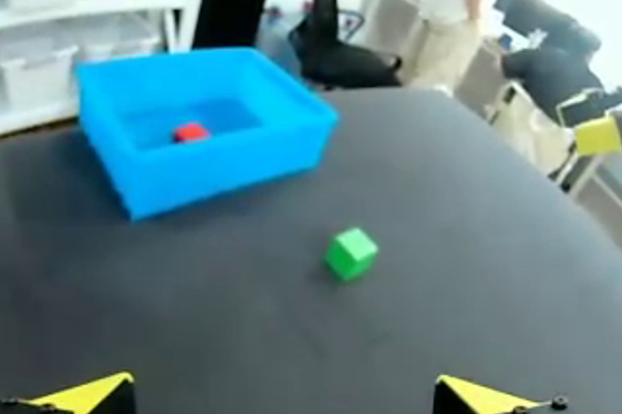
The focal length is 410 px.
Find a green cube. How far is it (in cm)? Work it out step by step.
Location: (350, 255)
Edge pixels: (333, 271), (368, 237)
Size in the image = √((368 − 333)² + (271 − 237)²) = 49 px
Actual size ≈ 4.3 cm
Distance = focal length × actual size / size in the image = 410 × 4.3 / 49 = 36.0 cm
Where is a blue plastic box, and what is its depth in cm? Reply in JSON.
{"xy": [121, 90], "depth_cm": 40.2}
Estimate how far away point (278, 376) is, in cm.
27.7
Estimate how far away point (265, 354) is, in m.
0.286
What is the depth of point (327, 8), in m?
1.377
